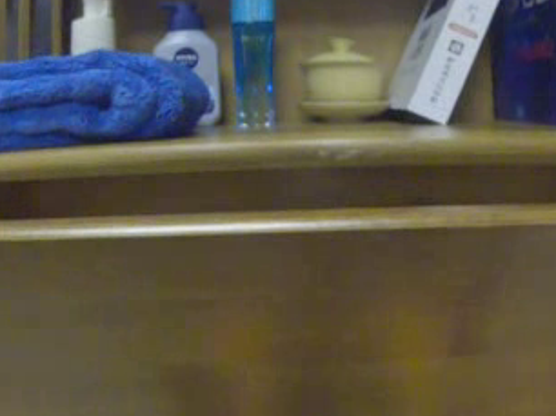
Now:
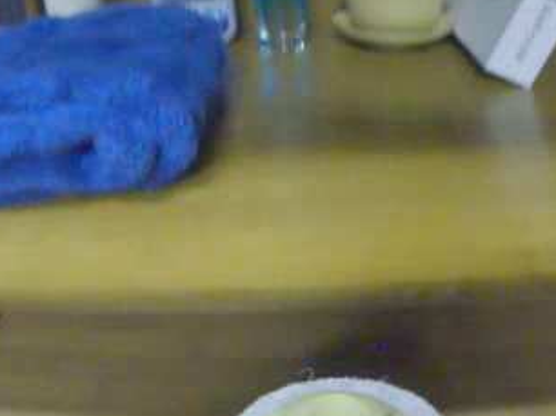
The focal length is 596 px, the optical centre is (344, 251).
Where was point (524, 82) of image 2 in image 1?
[440, 119]
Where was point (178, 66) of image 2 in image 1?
[176, 67]
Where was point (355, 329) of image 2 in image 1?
hidden
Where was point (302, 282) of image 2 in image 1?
[243, 148]
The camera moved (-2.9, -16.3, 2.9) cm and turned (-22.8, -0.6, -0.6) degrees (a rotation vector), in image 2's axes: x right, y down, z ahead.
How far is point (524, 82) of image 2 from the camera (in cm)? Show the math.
Match in image 1: (440, 119)
Lens distortion: too large to triangulate
Depth by eye ≈ 33.4 cm
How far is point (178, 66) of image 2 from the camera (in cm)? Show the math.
Match in image 1: (176, 67)
Lens distortion: too large to triangulate
Depth by eye ≈ 23.8 cm
